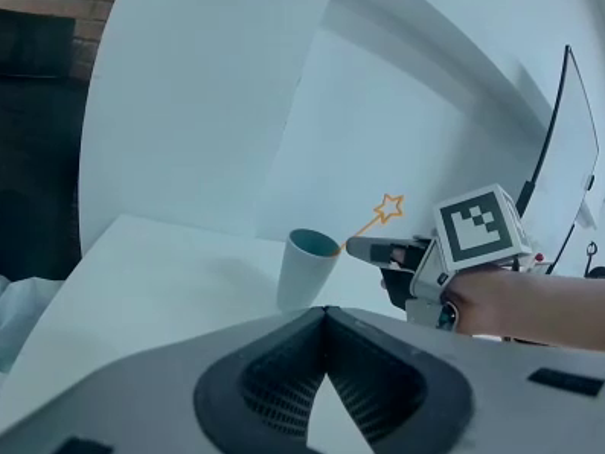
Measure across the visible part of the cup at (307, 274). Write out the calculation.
Physical span ≈ 6.7 cm
Edge pixels: (282, 263), (325, 282)
Span in the image = √((325 − 282)² + (282 − 263)²) = 47 px
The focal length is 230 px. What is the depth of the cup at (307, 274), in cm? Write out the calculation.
Distance = focal length × physical span / span in the image = 230 × 6.7 / 47 = 32.8 cm
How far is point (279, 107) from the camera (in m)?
0.436
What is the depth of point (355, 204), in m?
0.792
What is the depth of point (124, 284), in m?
0.251
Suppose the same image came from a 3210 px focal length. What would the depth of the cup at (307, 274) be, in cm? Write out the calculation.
Distance = focal length × physical span / span in the image = 3210 × 6.7 / 47 = 457.6 cm
